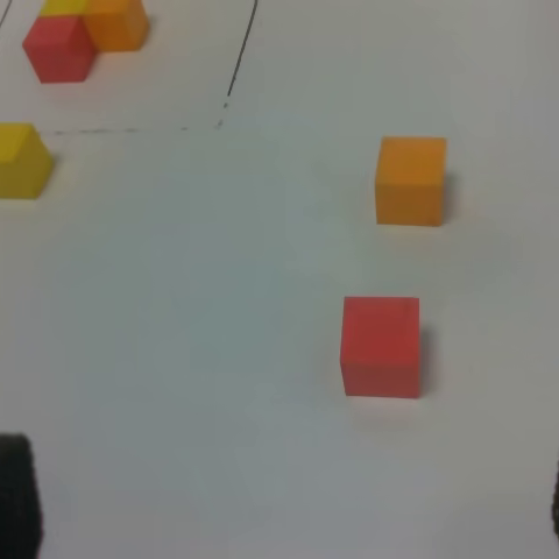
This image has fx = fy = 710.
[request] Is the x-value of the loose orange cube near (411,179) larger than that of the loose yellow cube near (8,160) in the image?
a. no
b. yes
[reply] b
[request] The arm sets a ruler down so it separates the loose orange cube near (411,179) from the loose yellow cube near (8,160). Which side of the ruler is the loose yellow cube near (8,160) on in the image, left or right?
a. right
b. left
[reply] b
